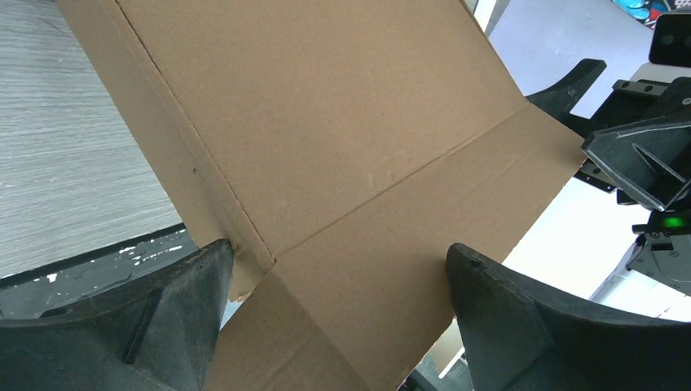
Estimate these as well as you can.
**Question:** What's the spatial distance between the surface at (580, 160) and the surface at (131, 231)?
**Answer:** They're about 38.0 cm apart.

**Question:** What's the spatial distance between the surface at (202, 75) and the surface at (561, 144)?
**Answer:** They're about 25.0 cm apart.

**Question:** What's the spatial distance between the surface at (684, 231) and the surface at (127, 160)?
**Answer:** They're about 48.3 cm apart.

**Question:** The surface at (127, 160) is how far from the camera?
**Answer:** 27.3 cm or so.

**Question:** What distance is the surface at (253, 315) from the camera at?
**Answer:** Estimated at 11.8 cm.

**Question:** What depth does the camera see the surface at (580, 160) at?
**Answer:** Roughly 25.7 cm.

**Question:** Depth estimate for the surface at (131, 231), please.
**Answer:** The depth is 32.1 cm.

